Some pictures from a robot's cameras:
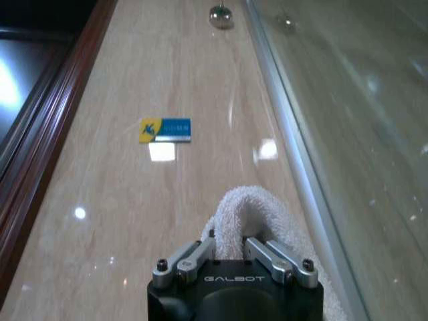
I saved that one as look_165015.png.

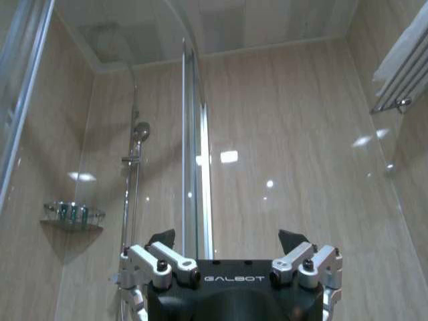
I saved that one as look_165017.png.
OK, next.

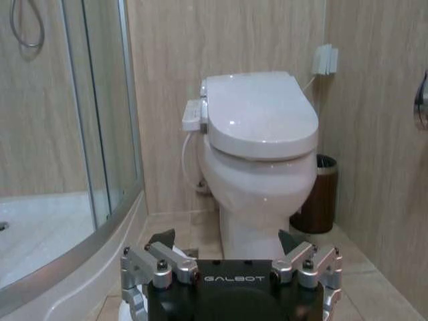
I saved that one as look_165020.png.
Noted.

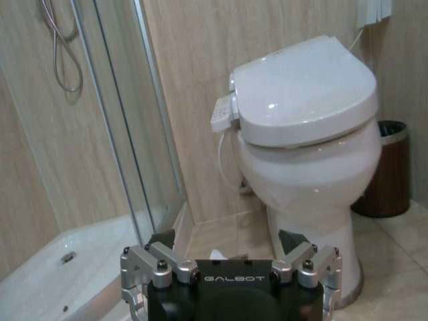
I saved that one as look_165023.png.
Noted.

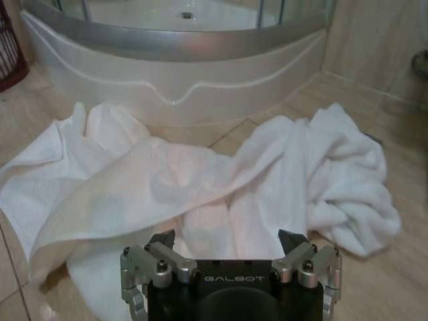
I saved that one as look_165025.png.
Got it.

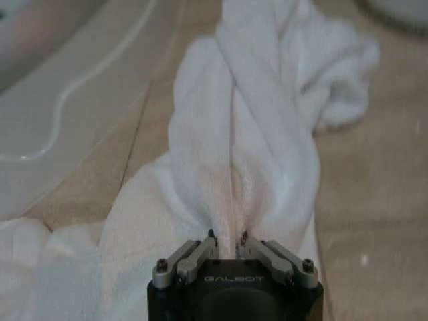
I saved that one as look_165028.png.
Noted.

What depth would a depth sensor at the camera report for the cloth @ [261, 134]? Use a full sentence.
From the viewpoint of this photo, the cloth @ [261, 134] is 25.5 cm away.
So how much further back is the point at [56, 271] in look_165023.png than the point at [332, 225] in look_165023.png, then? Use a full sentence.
The distance from the camera to the point at [56, 271] in look_165023.png exceeds that to the point at [332, 225] in look_165023.png by 56.0 cm.
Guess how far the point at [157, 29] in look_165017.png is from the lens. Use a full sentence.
The point at [157, 29] in look_165017.png sits 153.3 cm from the camera.
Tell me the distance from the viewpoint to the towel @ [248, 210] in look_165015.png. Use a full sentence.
Relative to the camera, the towel @ [248, 210] in look_165015.png sits at a depth of 22.1 cm.
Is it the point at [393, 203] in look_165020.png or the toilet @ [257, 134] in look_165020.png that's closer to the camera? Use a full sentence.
Looking at the point at [393, 203] in look_165020.png and the toilet @ [257, 134] in look_165020.png, the camera sits closer to the toilet @ [257, 134] in look_165020.png.
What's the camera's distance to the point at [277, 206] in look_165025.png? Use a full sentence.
Seen from the camera, the point at [277, 206] in look_165025.png lies at a depth of 37.7 cm.
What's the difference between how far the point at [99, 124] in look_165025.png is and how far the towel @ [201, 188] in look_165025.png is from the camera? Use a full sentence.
Measured from the camera, the point at [99, 124] in look_165025.png sits behind the towel @ [201, 188] in look_165025.png by 21.4 cm.
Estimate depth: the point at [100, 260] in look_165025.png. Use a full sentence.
The scene depth at the point at [100, 260] in look_165025.png is 34.2 cm.
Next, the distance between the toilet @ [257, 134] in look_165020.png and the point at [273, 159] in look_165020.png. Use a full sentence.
The 3D distance between the toilet @ [257, 134] in look_165020.png and the point at [273, 159] in look_165020.png comes to 7.0 cm.
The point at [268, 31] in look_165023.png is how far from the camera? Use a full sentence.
The point at [268, 31] in look_165023.png appears at a camera distance of 108.9 cm.
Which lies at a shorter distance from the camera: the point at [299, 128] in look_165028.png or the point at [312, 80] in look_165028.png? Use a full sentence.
Of the two, the point at [299, 128] in look_165028.png and the point at [312, 80] in look_165028.png, the one nearest the camera is the point at [299, 128] in look_165028.png.
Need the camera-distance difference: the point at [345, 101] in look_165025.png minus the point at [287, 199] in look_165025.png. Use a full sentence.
Along the viewing axis, the point at [345, 101] in look_165025.png lies beyond the point at [287, 199] in look_165025.png by 42.3 cm.
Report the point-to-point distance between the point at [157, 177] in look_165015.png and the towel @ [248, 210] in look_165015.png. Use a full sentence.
Measured point to point, the point at [157, 177] in look_165015.png and the towel @ [248, 210] in look_165015.png are 27.9 cm apart.
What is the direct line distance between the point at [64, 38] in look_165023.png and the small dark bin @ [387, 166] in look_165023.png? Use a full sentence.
The 3D distance between the point at [64, 38] in look_165023.png and the small dark bin @ [387, 166] in look_165023.png comes to 163.1 cm.
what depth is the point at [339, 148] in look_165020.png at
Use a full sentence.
From the lens, the point at [339, 148] in look_165020.png is about 110.8 cm away.
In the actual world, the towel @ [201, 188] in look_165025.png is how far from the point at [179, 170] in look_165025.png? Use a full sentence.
The direct distance between the towel @ [201, 188] in look_165025.png and the point at [179, 170] in look_165025.png works out to 6.5 cm.
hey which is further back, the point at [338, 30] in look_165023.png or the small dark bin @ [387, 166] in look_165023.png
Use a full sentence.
When the point at [338, 30] in look_165023.png and the small dark bin @ [387, 166] in look_165023.png are compared by camera distance, the farther is the point at [338, 30] in look_165023.png.
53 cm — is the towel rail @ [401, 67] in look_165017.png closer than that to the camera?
No
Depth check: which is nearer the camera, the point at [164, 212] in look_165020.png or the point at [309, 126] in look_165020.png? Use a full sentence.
Of the point at [164, 212] in look_165020.png and the point at [309, 126] in look_165020.png, the camera is closer to the point at [309, 126] in look_165020.png.
